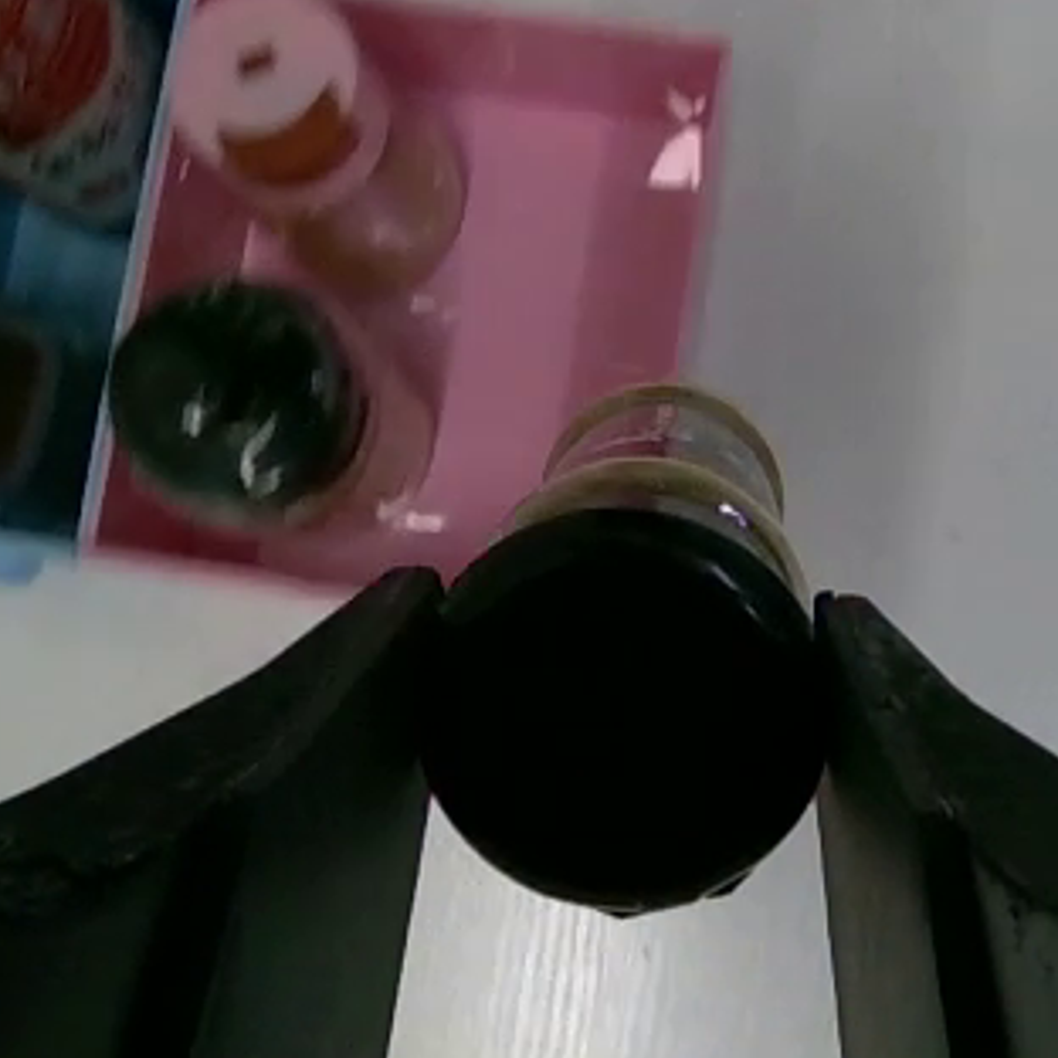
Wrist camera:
the pink-capped jar near (283,103) - width = 4.5 centimetres
the pink tray near (584,127) to the pink-capped jar near (283,103) straight line = 13.0 centimetres
measured depth of the pink tray near (584,127) = 42.9 centimetres
